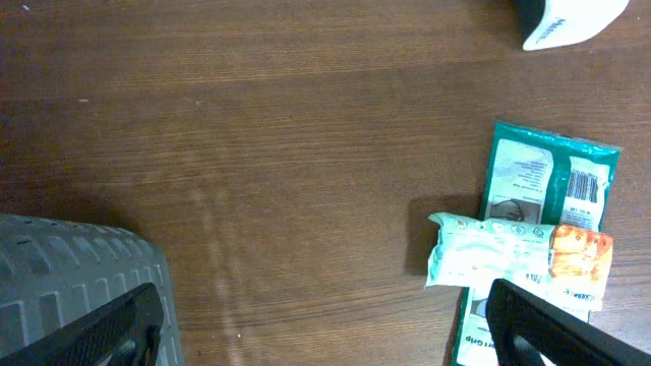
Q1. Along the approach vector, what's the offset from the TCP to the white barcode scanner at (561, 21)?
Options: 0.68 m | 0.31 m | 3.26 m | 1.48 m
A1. 0.31 m

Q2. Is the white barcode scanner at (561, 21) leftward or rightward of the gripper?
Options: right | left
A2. right

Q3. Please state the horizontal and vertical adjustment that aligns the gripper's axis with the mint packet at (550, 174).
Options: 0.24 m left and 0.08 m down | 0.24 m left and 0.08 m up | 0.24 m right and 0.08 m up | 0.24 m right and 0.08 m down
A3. 0.24 m right and 0.08 m down

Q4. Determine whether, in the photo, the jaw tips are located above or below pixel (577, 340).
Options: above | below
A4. above

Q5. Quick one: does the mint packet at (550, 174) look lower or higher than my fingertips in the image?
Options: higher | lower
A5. higher

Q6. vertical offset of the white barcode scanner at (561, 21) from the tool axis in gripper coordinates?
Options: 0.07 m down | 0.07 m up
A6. 0.07 m up

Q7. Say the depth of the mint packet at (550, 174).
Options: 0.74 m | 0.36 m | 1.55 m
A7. 0.36 m

